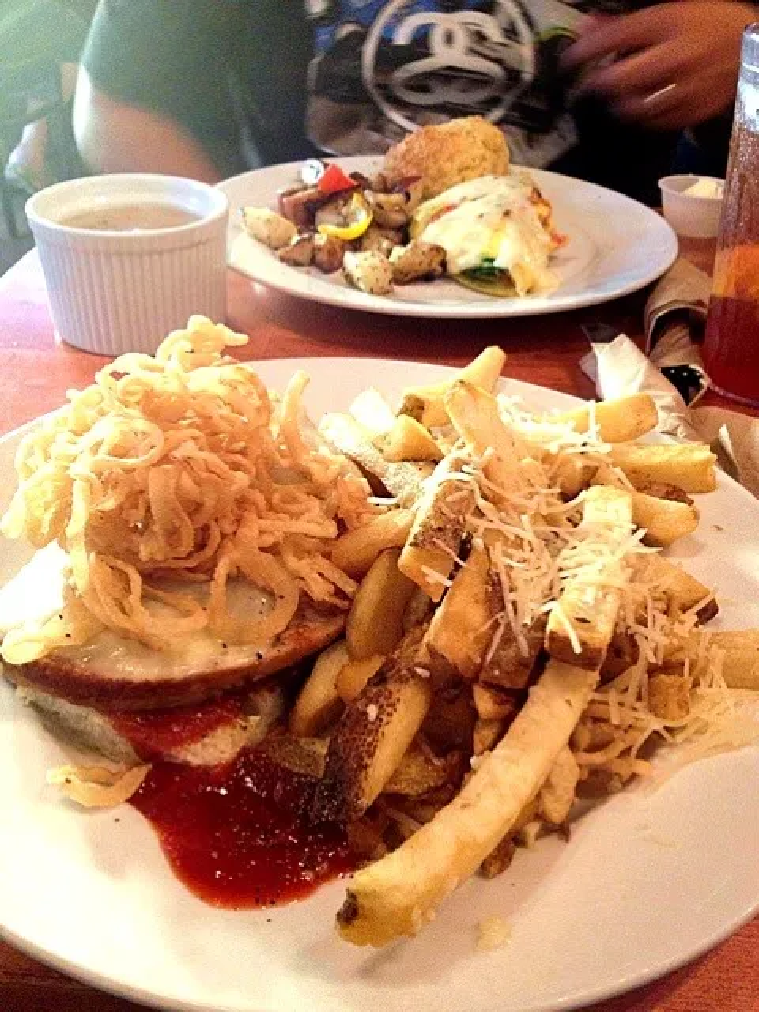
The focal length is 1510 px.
From the viewpoint of this photo, the toasted bread slice seen at x=166, y=726 is 48.9 centimeters away.
Looking through the camera, the white ramekin seen at x=130, y=263 is about 68.9 centimeters away.
From the camera, the surface at x=650, y=277 is more distant than the surface at x=220, y=811 by 27.1 centimeters.
Between the toasted bread slice seen at x=166, y=726 and the french fry seen at x=467, y=816, the distance is 11.4 centimeters.
The Euclidean distance from the white dinner plate seen at x=581, y=266 to the white ramekin seen at x=130, y=263 measures 24.6 centimeters.
Between the white dinner plate seen at x=581, y=266 and the french fry seen at x=467, y=816, the more distant from the lens is the white dinner plate.
